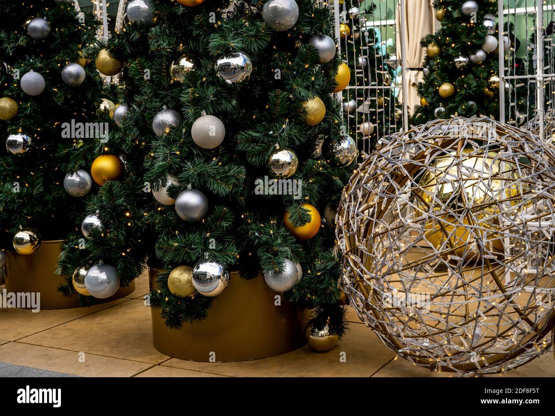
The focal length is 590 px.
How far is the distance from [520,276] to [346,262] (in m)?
0.80

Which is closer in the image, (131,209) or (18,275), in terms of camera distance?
(131,209)

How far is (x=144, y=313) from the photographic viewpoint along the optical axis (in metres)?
4.15

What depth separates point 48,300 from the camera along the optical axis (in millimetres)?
4310

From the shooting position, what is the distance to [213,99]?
2.89 m

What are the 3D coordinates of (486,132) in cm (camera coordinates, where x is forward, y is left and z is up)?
(315, -111, 40)

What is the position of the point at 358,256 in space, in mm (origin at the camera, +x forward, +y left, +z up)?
(2796, -382, -231)

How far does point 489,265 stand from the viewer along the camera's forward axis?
2.57m

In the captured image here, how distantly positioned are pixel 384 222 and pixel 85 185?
229cm

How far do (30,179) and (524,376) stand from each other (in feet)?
11.0

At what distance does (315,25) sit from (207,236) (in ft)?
4.08

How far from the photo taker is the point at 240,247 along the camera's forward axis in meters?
3.05

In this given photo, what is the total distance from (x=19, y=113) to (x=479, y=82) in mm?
4508

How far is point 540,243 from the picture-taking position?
236 cm

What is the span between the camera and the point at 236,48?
9.29 ft

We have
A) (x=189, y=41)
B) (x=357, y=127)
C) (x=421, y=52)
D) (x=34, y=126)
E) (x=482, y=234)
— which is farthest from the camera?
(x=421, y=52)

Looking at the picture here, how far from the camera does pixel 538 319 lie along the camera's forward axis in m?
2.51

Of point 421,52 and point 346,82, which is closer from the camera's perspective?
point 346,82

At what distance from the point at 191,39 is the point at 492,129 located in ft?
5.05

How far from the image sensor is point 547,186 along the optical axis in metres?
2.49

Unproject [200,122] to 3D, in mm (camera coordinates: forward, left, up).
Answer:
(2854, 371, 414)

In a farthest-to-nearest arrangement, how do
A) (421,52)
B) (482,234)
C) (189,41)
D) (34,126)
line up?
(421,52)
(34,126)
(189,41)
(482,234)

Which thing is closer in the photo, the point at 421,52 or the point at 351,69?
the point at 351,69
